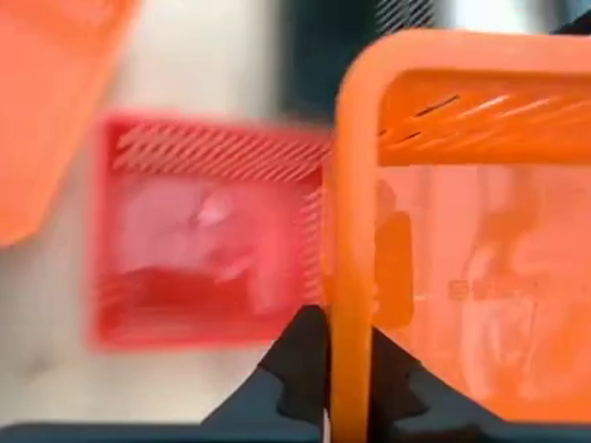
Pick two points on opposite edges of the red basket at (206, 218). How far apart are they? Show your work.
Physical size ≈ 15.0 cm
Edges: (91, 230), (319, 243)
Apparent size = sqrt((319 - 91)^2 + (243 - 230)^2) = 228 px
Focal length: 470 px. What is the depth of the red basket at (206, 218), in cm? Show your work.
Depth = focal length * physical size / apparent size = 470 * 15.0 / 228 = 30.9 cm
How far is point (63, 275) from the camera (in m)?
0.265
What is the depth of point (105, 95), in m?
0.287
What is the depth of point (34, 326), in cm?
25.6
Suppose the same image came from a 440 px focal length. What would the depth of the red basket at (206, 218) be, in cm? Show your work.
Depth = focal length * physical size / apparent size = 440 * 15.0 / 228 = 28.9 cm
